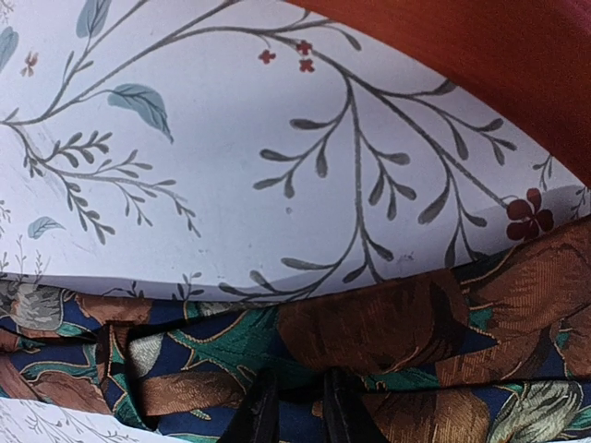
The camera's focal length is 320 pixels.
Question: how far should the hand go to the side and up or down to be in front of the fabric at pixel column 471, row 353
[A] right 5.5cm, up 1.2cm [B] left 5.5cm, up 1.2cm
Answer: [A] right 5.5cm, up 1.2cm

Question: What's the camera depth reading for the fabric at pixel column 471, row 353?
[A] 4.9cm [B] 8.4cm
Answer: [B] 8.4cm

